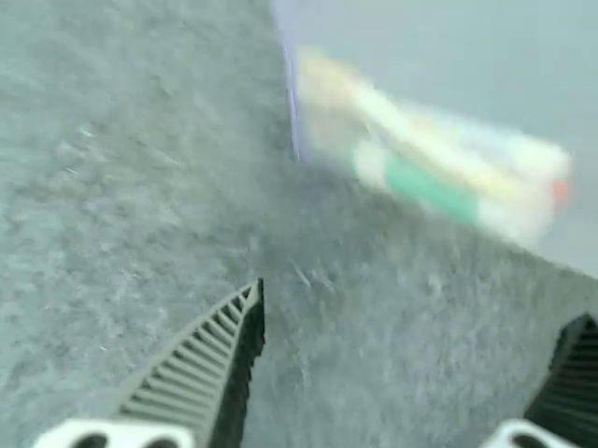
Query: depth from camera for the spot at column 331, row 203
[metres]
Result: 0.260 m
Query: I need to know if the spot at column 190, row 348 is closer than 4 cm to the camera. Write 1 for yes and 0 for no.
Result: 0
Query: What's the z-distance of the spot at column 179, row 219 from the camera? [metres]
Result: 0.233 m
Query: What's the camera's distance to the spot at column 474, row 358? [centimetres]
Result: 26.6 cm
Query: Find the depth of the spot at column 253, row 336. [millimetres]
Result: 111 mm
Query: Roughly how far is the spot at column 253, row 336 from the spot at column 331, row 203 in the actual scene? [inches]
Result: 6.2 in
